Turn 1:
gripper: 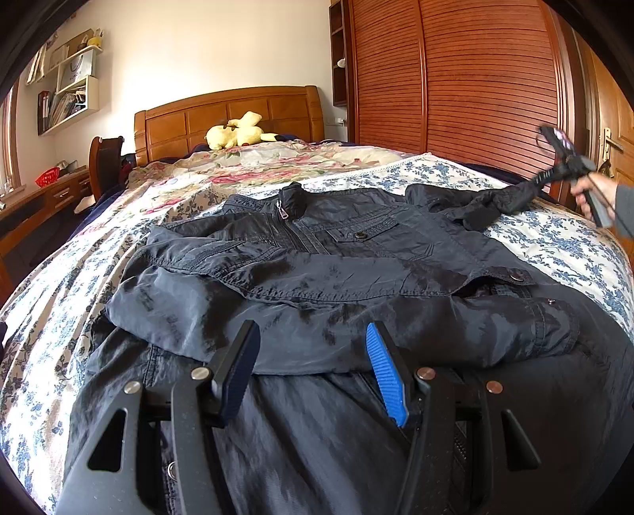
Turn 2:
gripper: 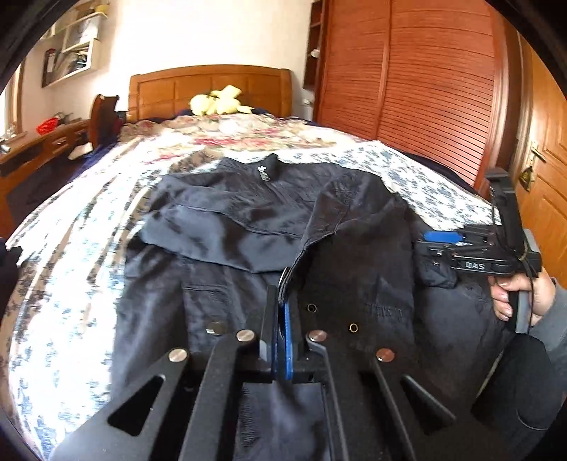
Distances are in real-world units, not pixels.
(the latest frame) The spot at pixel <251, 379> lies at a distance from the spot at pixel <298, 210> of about three hundred twenty-seven millimetres.
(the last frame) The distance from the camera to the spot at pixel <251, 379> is sixty-eight millimetres.
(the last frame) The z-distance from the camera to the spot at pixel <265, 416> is one hundred seven millimetres.
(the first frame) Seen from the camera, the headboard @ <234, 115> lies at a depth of one thousand four hundred sixty-one millimetres.
